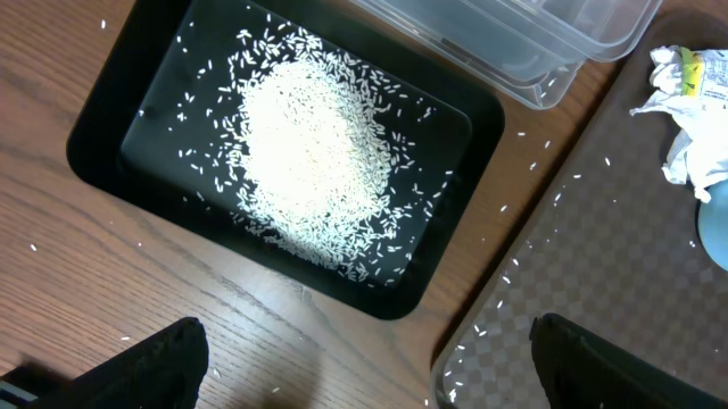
Looking through the camera, the spot at pixel column 701, row 197 is about 321 mm away.
The camera is separated from the spot at pixel column 85, row 123 by 255 mm.
The camera's distance to the spot at pixel column 99, row 245 comes out to 292 mm.
